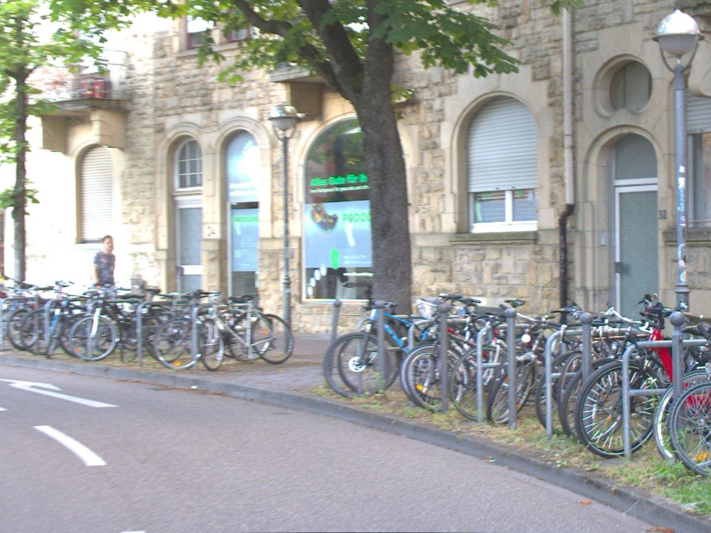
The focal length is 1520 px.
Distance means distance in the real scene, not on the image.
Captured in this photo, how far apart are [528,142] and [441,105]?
2163 mm

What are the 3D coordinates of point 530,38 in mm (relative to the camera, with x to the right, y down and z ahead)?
(2534, -3280, 22006)

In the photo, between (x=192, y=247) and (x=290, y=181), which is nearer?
(x=290, y=181)

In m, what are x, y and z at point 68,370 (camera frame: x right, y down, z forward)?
(-4.17, 1.50, 22.13)

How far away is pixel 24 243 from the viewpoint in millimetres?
32653

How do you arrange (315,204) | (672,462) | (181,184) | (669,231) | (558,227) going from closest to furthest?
(672,462)
(669,231)
(558,227)
(315,204)
(181,184)

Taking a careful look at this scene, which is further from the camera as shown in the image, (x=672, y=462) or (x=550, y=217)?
(x=550, y=217)

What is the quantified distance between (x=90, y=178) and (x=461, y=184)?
35.2 feet

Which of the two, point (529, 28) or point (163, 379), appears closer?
point (163, 379)

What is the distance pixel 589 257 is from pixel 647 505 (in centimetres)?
1178

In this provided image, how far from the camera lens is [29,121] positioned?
27334mm

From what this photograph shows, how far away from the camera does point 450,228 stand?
23806 millimetres

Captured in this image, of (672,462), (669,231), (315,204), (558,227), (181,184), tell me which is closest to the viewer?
(672,462)

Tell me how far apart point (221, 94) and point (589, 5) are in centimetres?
961

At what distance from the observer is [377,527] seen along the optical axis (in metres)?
8.94

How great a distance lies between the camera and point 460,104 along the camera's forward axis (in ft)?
77.2

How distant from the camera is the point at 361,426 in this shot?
1489 cm

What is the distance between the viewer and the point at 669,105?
19.5 meters

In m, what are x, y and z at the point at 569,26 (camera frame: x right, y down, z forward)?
(2.98, -3.32, 21.22)

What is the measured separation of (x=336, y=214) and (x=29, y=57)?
6.03 metres

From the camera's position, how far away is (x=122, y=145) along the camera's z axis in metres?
30.1

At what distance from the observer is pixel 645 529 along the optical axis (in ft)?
29.9

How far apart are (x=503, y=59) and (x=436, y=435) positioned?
6788 millimetres
